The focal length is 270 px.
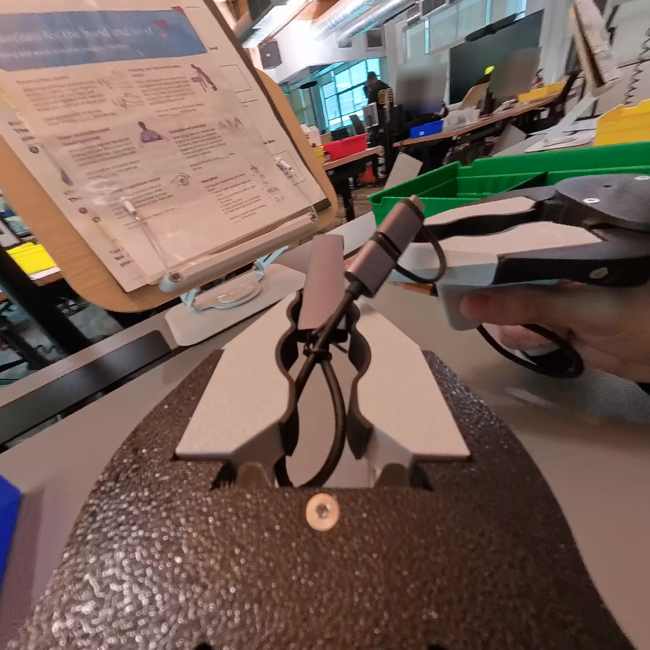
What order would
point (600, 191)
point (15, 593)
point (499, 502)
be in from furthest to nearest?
point (15, 593), point (600, 191), point (499, 502)

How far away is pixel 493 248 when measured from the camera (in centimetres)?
12.4

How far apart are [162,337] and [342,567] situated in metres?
0.440

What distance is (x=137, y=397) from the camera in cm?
30.2

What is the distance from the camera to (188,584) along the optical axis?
0.042 meters

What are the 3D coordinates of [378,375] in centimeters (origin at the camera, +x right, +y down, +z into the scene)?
(1.7, 1.6, 8.5)

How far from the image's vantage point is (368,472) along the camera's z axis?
0.180 m

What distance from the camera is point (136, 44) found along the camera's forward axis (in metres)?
0.302

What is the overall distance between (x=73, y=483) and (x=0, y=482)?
1.84 inches

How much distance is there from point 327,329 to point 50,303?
0.730 meters

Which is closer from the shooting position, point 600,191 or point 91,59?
point 600,191

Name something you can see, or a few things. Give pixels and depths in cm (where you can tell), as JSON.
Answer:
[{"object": "green bin", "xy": [492, 182], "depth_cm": 43.9}, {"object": "grey table", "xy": [527, 439]}, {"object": "flat grey hub", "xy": [322, 278], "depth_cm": 14.2}, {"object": "tilted wooden document stand", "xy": [298, 129], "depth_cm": 39.6}, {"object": "grey plug", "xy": [381, 251], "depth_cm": 11.3}]

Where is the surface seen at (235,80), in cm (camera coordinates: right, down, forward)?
(-11.7, -31.8, 35.4)

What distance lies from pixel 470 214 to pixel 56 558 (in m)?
0.340

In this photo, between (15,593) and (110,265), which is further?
(110,265)

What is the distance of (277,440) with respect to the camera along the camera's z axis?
0.069 metres

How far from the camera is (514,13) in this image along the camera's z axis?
468.1cm

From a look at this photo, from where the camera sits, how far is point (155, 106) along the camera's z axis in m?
0.302
